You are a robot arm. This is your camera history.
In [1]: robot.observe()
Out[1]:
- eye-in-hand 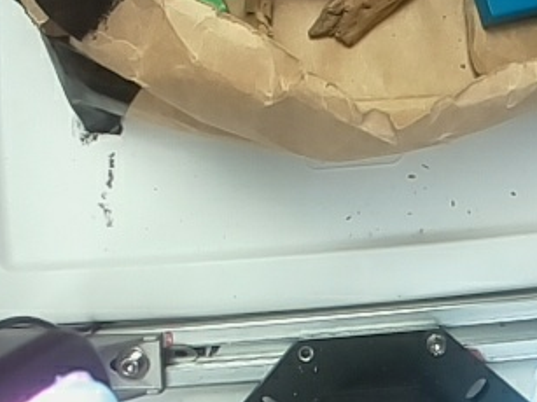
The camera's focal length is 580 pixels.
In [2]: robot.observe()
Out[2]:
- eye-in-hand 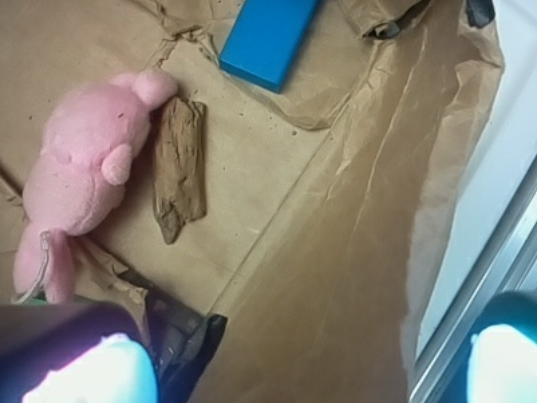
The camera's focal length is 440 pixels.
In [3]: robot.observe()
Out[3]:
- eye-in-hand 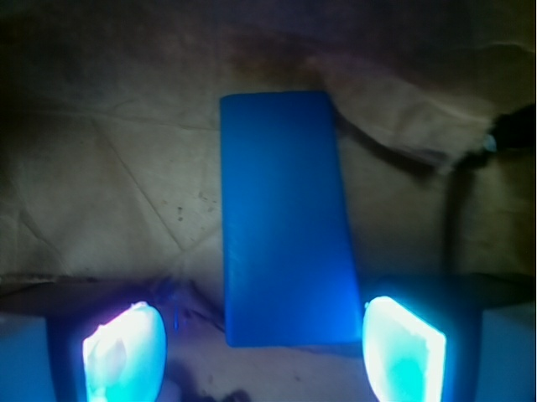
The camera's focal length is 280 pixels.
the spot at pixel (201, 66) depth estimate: 0.077 m
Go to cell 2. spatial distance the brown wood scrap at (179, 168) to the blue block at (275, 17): 0.080 m
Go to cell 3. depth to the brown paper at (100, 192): 0.079 m
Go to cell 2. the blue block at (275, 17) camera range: 0.193 m
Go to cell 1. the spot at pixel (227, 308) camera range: 0.284 m
